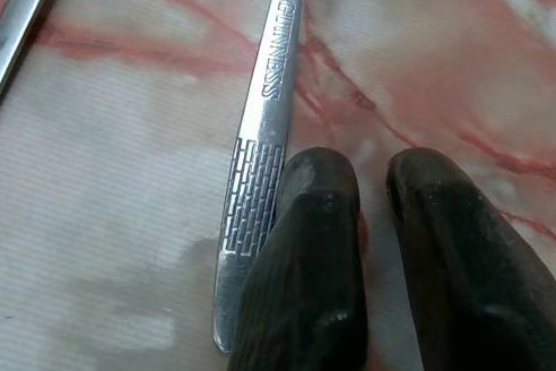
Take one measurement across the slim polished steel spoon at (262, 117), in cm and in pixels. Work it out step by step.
Actual span ≈ 1.2 cm
Endpoints: (243, 114), (290, 123)
Span in pixels = √((290 − 243)² + (123 − 114)²) = 48 px
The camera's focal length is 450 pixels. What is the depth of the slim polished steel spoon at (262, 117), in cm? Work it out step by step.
Distance from the camera = focal length × actual span / span in pixels = 450 × 1.2 / 48 = 11.2 cm
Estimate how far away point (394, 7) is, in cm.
12.7
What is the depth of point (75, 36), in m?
0.11
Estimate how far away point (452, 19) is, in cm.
12.9
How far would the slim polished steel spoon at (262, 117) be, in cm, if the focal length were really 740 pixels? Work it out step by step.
Distance from the camera = focal length × actual span / span in pixels = 740 × 1.2 / 48 = 18.5 cm
